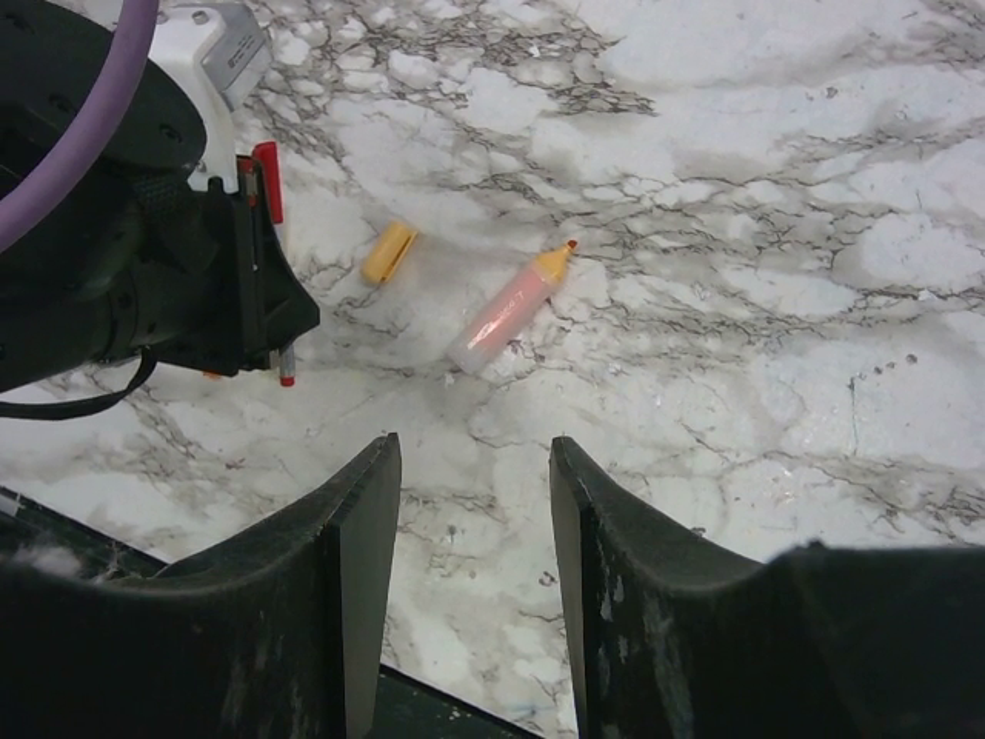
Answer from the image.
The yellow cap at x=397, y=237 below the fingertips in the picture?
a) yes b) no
b)
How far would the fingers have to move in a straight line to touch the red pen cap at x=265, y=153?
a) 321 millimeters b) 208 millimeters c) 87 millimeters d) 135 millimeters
b)
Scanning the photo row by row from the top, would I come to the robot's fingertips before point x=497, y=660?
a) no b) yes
b)
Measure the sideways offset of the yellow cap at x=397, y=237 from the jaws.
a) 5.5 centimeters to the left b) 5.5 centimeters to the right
a)
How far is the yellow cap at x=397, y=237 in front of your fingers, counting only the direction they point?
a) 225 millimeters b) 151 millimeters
a)
